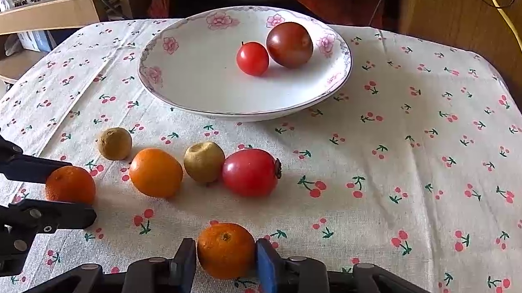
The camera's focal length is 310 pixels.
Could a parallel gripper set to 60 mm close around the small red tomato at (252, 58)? yes
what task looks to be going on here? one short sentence Robot grippers seem to be picking up fruit from the table, probably to put it in the dish.
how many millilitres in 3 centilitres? 30 ml
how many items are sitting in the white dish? two items
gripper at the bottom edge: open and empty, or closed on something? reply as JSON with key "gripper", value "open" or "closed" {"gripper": "closed"}
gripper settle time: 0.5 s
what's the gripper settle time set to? 0.5 s
